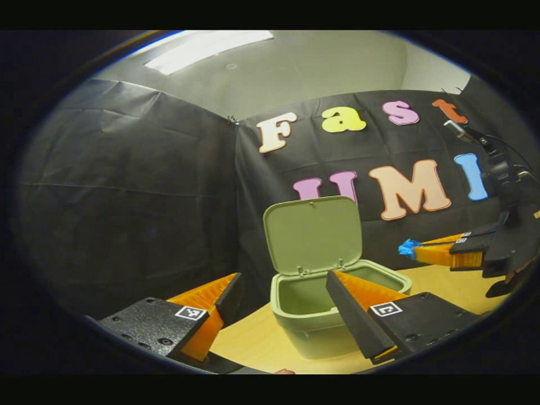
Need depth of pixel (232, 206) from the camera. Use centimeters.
95.3 centimeters
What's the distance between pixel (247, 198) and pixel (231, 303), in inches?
34.1 inches
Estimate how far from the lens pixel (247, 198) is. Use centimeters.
96.4 centimeters
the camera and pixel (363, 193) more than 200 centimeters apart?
nope
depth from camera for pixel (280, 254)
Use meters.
0.349 meters
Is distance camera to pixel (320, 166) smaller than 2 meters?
yep
